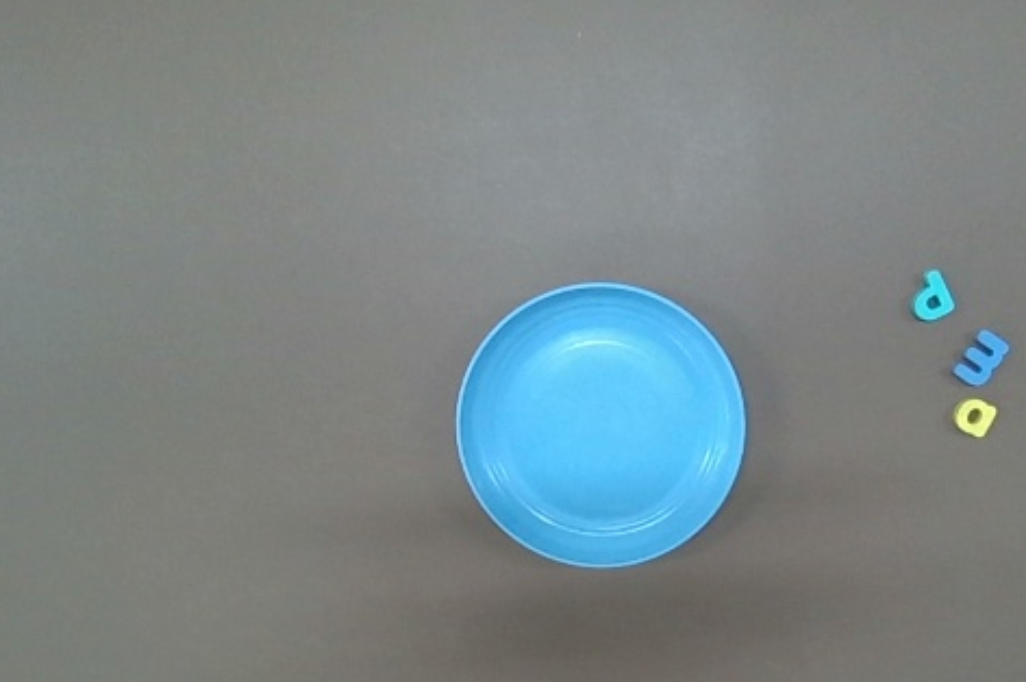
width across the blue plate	20.0 cm
